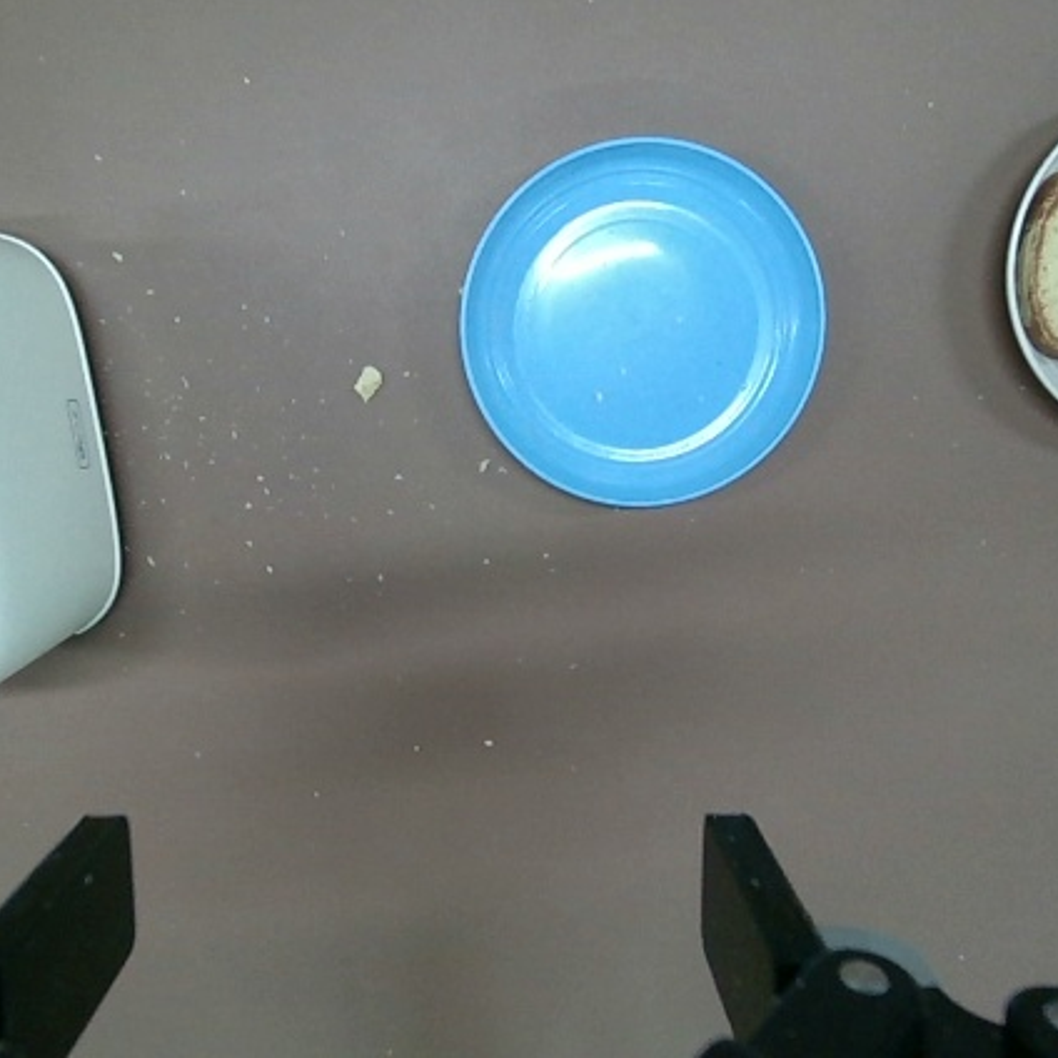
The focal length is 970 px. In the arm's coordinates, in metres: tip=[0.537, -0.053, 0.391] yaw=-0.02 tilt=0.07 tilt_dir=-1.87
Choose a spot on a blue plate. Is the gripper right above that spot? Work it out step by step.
Blue plate: pixel (642, 295)
Spot straight below the gripper: (478, 467)
Gap right in the image: about 0.093 m
Gap up in the image: about 0.097 m
Image right, in the arm's axes = (cos(yaw), sin(yaw)) = (cos(-0.02), sin(-0.02)) = (1.000, -0.020)
Image up, in the arm's axes = (-sin(yaw), cos(yaw)) = (0.020, 1.000)
Move = gap right * image right + gap up * image up = 0.093 * (1.000, -0.020) + 0.097 * (0.020, 1.000) = (0.095, 0.095) m
Target = tip + move = (0.537, -0.053) + (0.095, 0.095) = (0.632, 0.042) m
Distance to move = sqrt(0.095^2 + 0.095^2) = 0.134 m
Lined up (within 0.02 m)? 0.134 >= 0.02, so no
